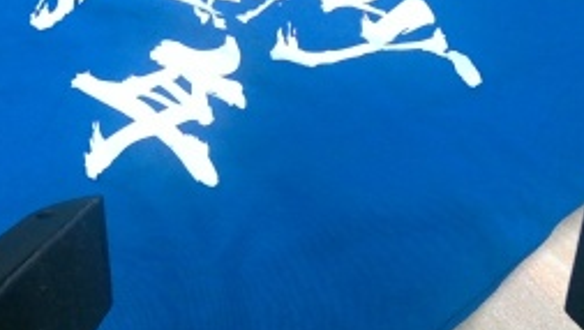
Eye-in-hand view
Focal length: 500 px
The direct distance between the surface at (518, 130) and the lettering seen at (227, 61) works out to 10.3 centimeters.
In this image, the depth of the lettering seen at (227, 61) is roughly 17.8 centimeters.
In camera coordinates, the surface at (361, 12) has a depth of 19.3 centimeters.
Of the two, the surface at (86, 291) and the surface at (518, 130), the one nearest the camera is the surface at (86, 291).
